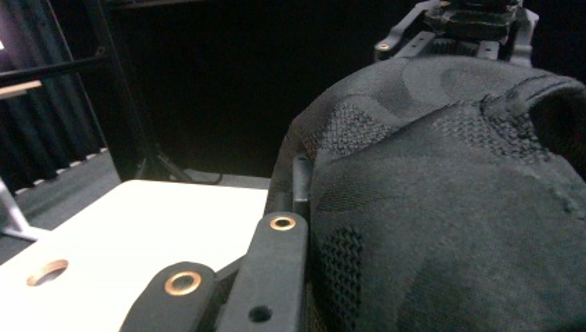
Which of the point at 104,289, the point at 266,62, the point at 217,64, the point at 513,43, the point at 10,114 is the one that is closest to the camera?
the point at 513,43

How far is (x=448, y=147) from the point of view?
68 millimetres

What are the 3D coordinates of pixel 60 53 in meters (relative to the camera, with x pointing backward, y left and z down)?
(-2.023, 1.585, -0.768)

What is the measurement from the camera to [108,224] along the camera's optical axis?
19.96 inches

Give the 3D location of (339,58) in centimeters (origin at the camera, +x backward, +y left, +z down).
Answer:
(-84.8, -13.1, -30.4)

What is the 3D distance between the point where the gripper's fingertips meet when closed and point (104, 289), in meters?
0.39

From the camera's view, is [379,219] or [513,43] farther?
[513,43]

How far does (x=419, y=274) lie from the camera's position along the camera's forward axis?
0.06 m

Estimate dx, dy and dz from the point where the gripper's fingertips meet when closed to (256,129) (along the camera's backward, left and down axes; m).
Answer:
(-0.988, 0.144, -0.143)

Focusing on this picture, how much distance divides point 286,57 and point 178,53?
1.442ft

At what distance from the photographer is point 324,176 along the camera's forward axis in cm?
8.4

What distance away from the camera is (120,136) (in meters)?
1.42

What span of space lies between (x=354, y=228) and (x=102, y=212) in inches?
23.43

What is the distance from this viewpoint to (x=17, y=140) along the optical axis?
1889mm

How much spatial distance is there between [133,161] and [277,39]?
3.324 feet

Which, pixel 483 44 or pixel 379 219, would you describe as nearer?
pixel 379 219

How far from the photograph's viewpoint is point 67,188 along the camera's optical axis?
1943mm

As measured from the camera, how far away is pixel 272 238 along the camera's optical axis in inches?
2.86

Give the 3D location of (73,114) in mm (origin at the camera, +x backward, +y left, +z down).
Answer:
(-2188, 1612, -383)

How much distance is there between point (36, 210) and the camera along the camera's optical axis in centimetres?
172.9

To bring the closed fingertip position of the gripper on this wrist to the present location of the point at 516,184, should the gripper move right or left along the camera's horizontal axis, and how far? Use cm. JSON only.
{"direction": "right", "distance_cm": 3.6}

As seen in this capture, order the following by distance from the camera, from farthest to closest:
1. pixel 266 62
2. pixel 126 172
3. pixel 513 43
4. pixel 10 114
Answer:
pixel 10 114 > pixel 126 172 > pixel 266 62 > pixel 513 43

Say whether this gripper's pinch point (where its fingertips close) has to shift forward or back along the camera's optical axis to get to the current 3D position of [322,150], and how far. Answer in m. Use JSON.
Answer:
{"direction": "back", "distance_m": 0.026}

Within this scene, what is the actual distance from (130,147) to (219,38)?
0.79 metres

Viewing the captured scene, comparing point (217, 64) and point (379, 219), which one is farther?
point (217, 64)

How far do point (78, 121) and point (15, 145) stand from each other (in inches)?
16.87
